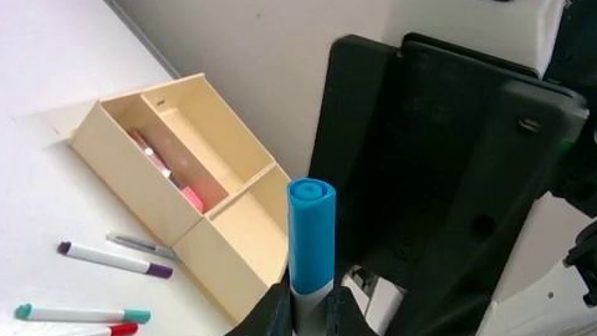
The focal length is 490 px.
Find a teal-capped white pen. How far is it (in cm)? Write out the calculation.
Location: (27, 312)
Edge pixels: (15, 311), (149, 316)
Apparent size = √((149 - 15)² + (316 - 311)²) = 134 px
Physical size ≈ 12.2 cm
Distance = focal length · physical size / apparent size = 490 · 12.2 / 134 = 44.6 cm
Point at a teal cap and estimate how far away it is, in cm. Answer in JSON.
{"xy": [141, 316], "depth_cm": 49.8}
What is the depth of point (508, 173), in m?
0.15
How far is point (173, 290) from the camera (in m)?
0.56
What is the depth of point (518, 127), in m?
0.14
